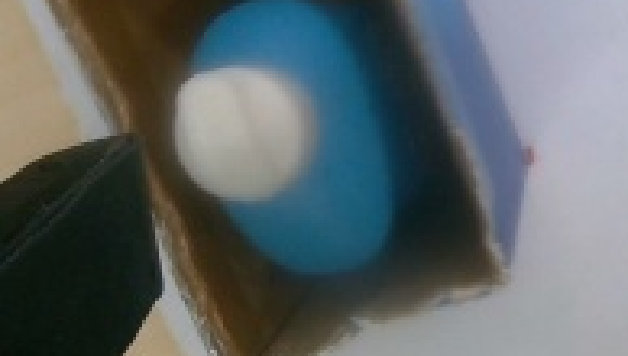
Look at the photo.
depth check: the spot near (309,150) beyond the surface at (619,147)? no
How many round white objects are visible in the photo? One round white object.
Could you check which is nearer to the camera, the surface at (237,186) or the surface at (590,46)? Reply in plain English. It looks like the surface at (237,186) is nearer.
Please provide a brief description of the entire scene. The photo looks down into an open box with brown inner walls, which holds a smooth blue oval object with a rounded white part on top of it. A dark gripper finger extends into view from the left. The image is somewhat blurry, and pale surfaces surround the box.
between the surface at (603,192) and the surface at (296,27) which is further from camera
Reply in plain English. I think the surface at (603,192).
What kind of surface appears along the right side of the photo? A plain, pale, whitish surface is visible along the right side.
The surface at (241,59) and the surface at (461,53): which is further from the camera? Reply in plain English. It would be the surface at (461,53).
